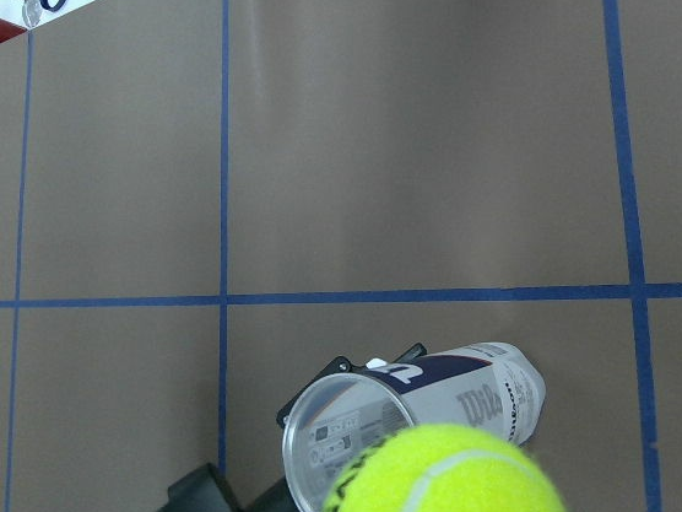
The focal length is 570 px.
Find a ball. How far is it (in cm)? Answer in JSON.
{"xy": [432, 474], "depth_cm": 12.6}
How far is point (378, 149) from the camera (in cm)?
51.3
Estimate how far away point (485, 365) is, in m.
0.332
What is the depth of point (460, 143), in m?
0.473
